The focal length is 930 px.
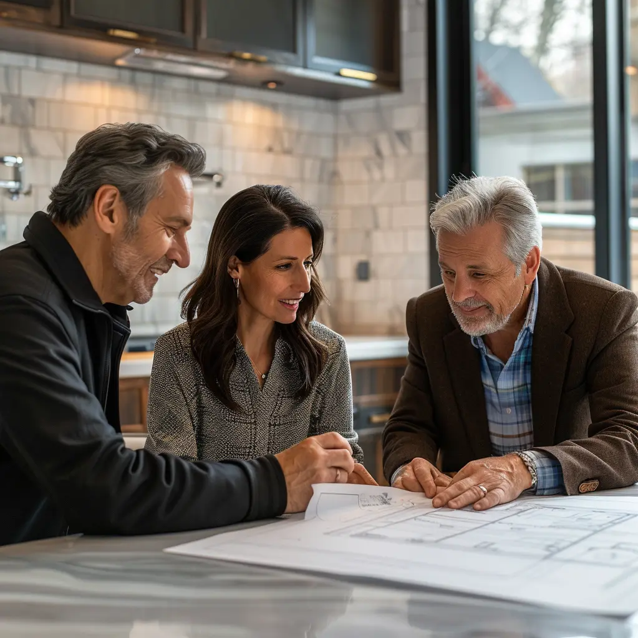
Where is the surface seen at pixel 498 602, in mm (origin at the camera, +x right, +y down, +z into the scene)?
(202, 318, 1041)

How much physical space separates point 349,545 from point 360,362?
111 inches

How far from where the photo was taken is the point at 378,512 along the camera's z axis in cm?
149

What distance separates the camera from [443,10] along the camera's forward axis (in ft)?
15.6

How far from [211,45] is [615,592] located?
3.40 m

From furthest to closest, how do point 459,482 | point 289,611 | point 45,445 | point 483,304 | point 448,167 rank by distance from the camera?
point 448,167, point 483,304, point 459,482, point 45,445, point 289,611

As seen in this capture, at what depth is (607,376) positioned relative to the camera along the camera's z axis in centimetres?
202

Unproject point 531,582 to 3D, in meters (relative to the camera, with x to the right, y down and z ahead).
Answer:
(0.25, 0.31, 1.10)

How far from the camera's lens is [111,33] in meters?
3.68

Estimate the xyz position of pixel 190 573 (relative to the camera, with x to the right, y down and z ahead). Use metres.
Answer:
(-0.16, 0.32, 1.17)

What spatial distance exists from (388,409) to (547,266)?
2.10m

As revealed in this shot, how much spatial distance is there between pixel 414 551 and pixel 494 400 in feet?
3.37

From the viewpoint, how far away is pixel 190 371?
2051 millimetres

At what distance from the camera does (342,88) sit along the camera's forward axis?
4660 mm

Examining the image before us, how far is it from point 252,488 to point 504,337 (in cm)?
101

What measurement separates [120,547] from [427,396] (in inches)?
44.2

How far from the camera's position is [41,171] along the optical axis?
394 cm

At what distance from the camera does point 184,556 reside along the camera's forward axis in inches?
49.2

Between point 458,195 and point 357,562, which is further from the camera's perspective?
point 458,195

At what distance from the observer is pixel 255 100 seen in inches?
185

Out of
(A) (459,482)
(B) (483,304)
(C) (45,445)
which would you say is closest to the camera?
(C) (45,445)

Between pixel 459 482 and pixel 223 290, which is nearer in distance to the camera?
pixel 459 482

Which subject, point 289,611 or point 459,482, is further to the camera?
point 459,482
